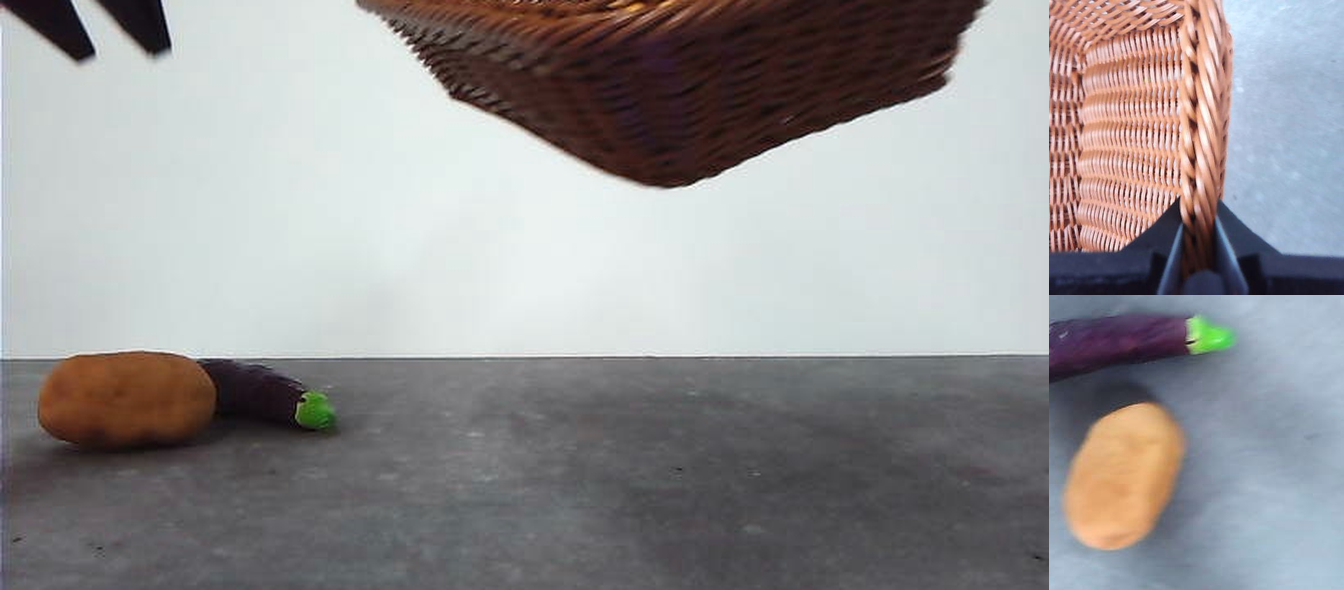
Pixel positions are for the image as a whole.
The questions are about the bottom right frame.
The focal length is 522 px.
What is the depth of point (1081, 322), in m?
0.361
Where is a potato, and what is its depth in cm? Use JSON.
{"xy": [1124, 476], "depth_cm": 30.2}
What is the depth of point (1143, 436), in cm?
31.3
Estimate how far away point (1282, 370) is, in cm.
36.3
